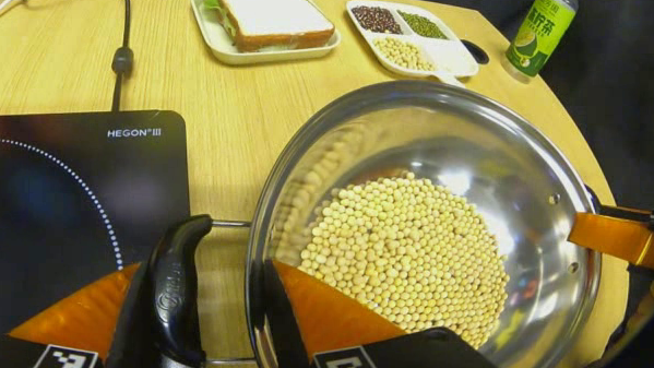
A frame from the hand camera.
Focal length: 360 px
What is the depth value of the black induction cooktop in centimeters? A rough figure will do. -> 12
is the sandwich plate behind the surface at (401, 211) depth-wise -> Yes
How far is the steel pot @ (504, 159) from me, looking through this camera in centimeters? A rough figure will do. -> 26
